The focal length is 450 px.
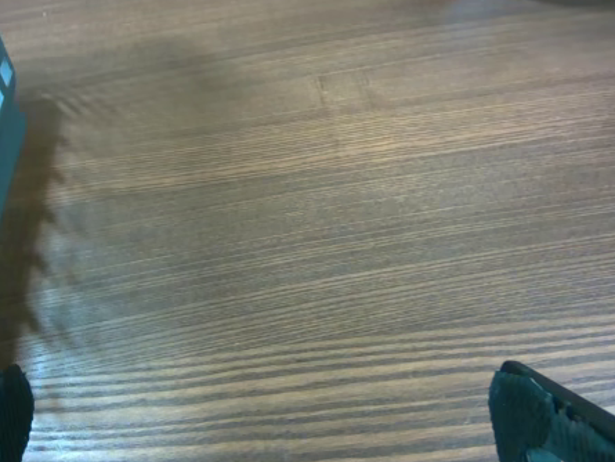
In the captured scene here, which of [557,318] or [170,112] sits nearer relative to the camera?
[557,318]

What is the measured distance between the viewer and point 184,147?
1.044ft

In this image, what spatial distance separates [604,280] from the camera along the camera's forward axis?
254 mm

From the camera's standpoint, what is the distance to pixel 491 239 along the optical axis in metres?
0.27

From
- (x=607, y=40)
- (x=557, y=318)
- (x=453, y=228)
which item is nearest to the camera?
(x=557, y=318)

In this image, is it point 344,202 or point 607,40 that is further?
point 607,40

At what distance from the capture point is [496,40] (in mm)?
390

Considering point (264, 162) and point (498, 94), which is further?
point (498, 94)

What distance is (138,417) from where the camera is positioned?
208 mm

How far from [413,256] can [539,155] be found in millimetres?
121

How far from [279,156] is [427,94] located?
0.13m

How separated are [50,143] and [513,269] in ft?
1.07

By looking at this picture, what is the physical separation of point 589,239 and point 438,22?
241 millimetres

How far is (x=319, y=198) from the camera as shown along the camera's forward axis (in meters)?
0.29

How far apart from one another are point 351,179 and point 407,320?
102 millimetres

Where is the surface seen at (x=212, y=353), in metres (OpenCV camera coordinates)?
(-0.049, 0.063, 0.227)

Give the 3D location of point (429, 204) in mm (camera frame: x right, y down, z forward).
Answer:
(74, -17, 286)

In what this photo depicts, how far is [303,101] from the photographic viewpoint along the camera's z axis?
0.35 m

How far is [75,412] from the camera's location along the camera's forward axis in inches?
8.21

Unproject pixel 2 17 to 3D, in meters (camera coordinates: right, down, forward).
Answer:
(-0.323, -0.227, 0.442)

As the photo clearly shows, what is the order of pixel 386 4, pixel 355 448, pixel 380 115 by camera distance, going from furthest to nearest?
pixel 386 4 > pixel 380 115 > pixel 355 448

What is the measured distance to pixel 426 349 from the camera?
0.23 metres

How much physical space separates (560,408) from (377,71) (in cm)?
33.0
